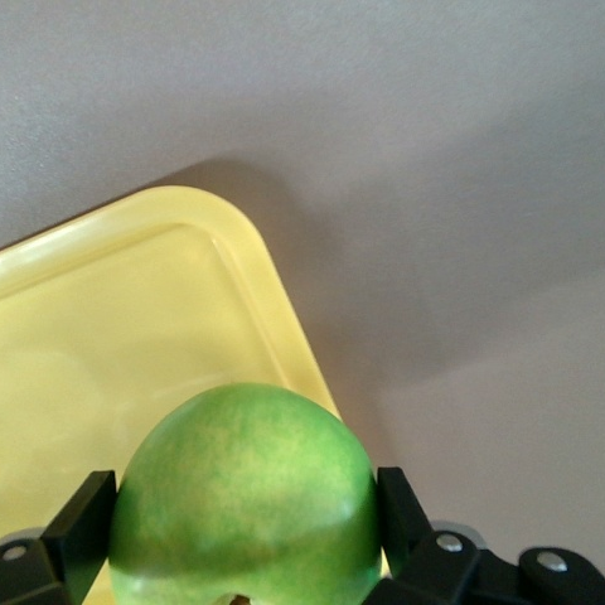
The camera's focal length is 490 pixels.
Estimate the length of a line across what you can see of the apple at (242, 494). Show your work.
Actual size ≈ 7.4 cm
Edge pixels: (119, 494), (377, 494)
Apparent size = 377 − 119 = 258 px
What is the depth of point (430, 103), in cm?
19.5
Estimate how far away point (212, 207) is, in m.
0.18
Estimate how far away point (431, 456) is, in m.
0.28
